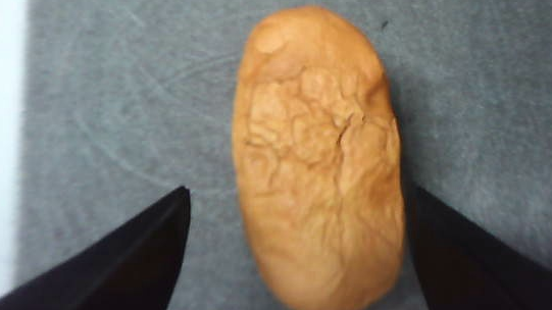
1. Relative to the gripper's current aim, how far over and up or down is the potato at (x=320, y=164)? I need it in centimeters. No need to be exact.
The move is 1cm right and 1cm up.
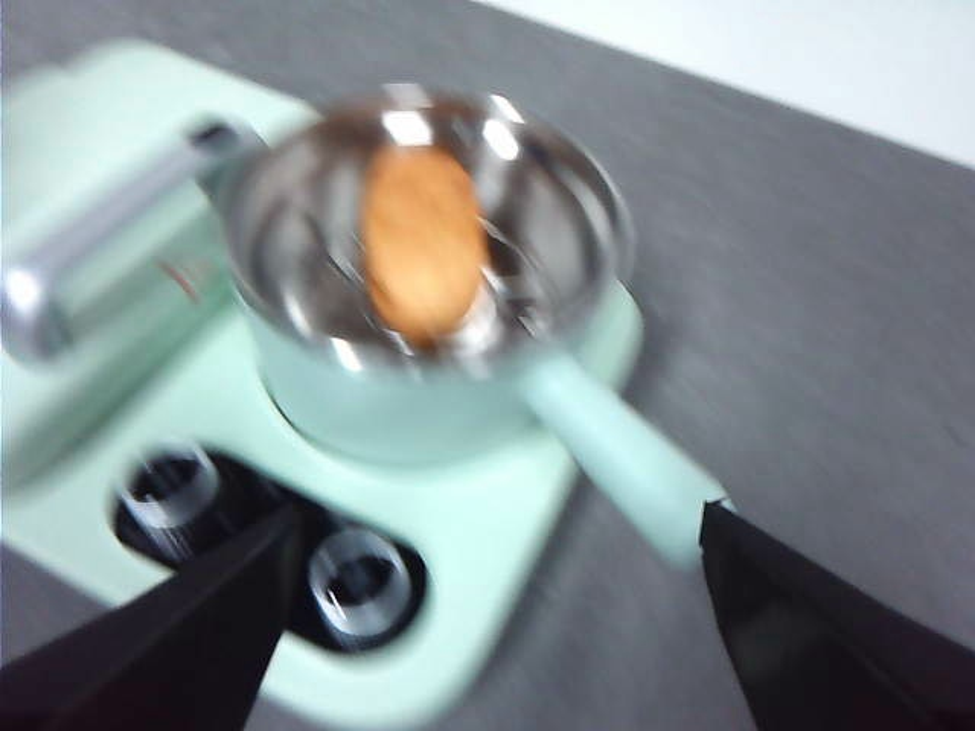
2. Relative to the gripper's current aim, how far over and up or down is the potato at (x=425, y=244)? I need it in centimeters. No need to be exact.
The move is 3cm left and 2cm up.
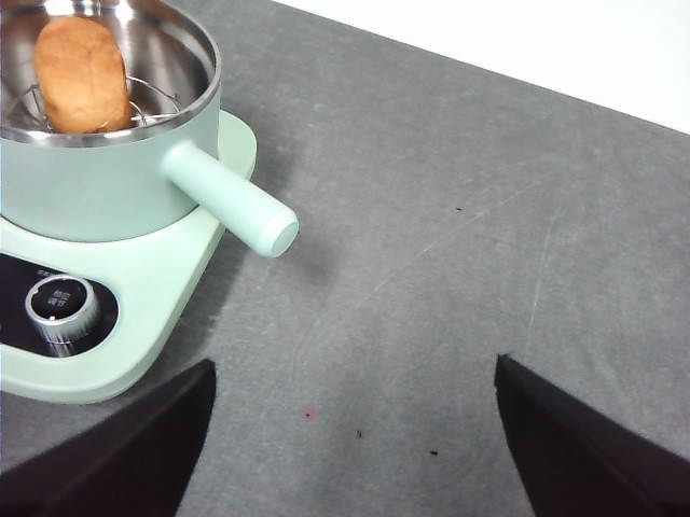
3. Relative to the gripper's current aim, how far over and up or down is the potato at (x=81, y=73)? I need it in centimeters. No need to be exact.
The move is 16cm left and 7cm up.
